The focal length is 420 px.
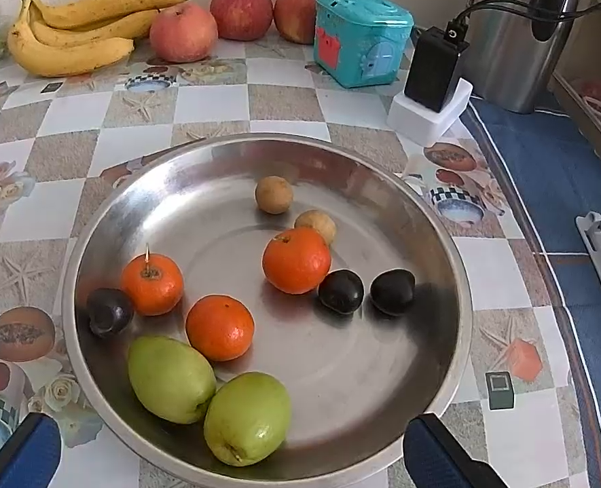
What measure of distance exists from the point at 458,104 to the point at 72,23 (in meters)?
0.435

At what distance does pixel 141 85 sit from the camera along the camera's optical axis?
0.377m

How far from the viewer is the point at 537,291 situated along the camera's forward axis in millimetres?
282

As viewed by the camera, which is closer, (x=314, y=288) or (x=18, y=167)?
(x=314, y=288)

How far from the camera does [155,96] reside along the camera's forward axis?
36.7cm

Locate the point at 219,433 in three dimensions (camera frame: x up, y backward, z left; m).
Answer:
(-0.083, -0.167, 0.034)

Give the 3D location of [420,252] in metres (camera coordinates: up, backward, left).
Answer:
(-0.004, -0.267, -0.079)

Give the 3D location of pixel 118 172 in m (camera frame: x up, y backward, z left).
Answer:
(0.060, -0.304, 0.141)

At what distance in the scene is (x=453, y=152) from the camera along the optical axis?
1.202 feet

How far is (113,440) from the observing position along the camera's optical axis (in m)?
0.187

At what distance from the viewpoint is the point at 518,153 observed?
387mm

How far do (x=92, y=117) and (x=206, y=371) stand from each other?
279mm

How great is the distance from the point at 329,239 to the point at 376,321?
6.0 cm

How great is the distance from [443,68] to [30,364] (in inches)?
14.73

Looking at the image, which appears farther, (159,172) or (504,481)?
(159,172)

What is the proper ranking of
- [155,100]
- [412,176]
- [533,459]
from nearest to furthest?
1. [533,459]
2. [412,176]
3. [155,100]

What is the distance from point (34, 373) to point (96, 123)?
23.5 cm

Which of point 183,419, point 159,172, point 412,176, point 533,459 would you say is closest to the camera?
point 183,419

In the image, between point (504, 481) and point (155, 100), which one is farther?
point (155, 100)

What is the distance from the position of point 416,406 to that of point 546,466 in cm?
11.2

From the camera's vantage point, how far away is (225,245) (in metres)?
0.271

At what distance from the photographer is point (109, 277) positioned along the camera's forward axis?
23.1cm

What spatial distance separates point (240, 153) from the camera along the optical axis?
291mm
